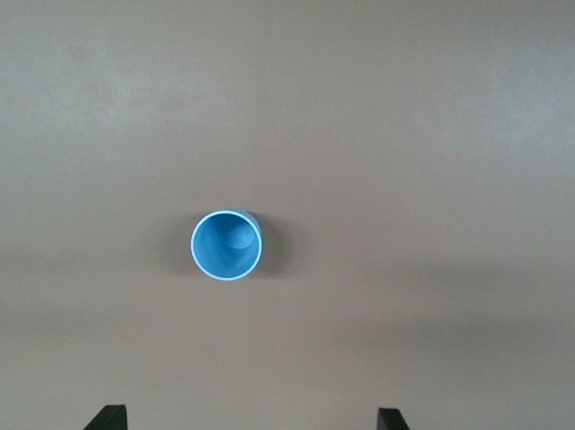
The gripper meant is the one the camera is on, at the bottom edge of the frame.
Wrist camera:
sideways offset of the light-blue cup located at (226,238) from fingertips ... 6.1 cm to the left
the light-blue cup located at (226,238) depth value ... 56.8 cm
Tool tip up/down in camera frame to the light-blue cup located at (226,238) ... Up
